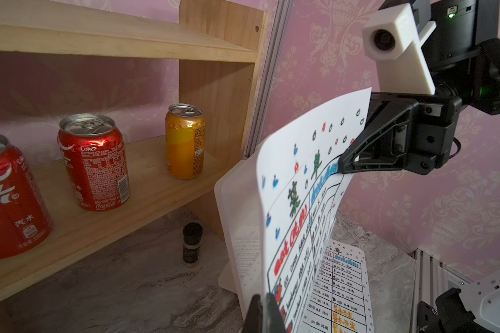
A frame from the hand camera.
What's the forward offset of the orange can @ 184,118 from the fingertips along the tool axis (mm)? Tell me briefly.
Approximately 279 millimeters.
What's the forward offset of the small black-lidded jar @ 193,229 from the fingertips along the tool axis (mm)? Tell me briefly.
Approximately 303 millimeters.
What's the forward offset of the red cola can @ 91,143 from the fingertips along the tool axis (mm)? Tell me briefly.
Approximately 175 millimeters.
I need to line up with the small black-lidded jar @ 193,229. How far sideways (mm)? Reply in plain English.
Roughly 151 millimeters to the left for the small black-lidded jar @ 193,229.
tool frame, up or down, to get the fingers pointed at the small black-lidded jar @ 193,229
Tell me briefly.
It's down in the gripper's frame.
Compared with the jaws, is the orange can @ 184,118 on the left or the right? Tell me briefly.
Left, judging by the image.
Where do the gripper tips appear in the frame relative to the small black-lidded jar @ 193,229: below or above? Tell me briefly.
The gripper tips appear below the small black-lidded jar @ 193,229 in the frame.
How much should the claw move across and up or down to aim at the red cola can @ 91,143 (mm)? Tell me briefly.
That's 198 millimeters to the left and 14 millimeters up.
